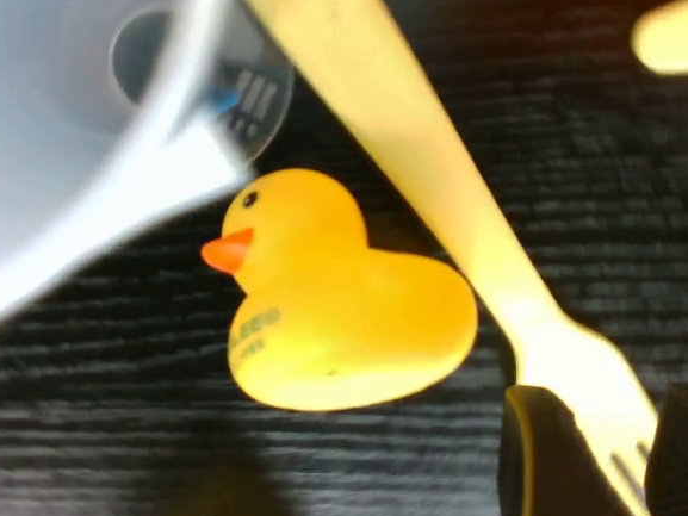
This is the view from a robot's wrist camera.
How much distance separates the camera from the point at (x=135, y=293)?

The camera is 16.4 centimetres from the point at (x=135, y=293).

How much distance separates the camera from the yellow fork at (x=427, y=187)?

The camera is 15.9 centimetres from the yellow fork at (x=427, y=187).

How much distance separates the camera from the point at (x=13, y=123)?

The camera is 15.7 centimetres from the point at (x=13, y=123).

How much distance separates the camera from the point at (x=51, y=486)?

The camera is 16.8 centimetres from the point at (x=51, y=486).

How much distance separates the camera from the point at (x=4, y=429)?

The camera is 16.6 centimetres from the point at (x=4, y=429).

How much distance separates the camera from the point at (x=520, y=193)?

The camera is 16.5 centimetres from the point at (x=520, y=193).

